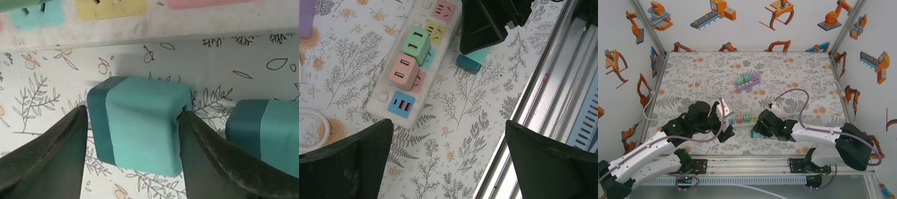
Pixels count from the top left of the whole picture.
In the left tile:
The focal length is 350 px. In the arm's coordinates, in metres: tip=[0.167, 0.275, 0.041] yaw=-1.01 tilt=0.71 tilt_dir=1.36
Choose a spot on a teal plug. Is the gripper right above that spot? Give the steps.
Teal plug: at (148, 127)
Where the gripper would land: (139, 113)
Error right in the picture: about 0.004 m
Error up in the picture: about -0.005 m
Picture right, in the arm's axes = (cos(yaw), sin(yaw)) = (cos(-1.01), sin(-1.01)) = (0.532, -0.847)
Picture up, in the arm's axes = (-sin(yaw), cos(yaw)) = (0.847, 0.532)
Move = error right * picture right + error up * picture up = 0.004 * (0.532, -0.847) + (-0.005) * (0.847, 0.532) = (-0.002, -0.006) m
Target = tip + move = (0.167, 0.275) + (-0.002, -0.006) = (0.165, 0.269) m
Length of the move = sqrt((-0.002)^2 + (-0.006)^2) = 0.006 m
Lined up (within 0.02 m)? 0.006 < 0.02, so yes
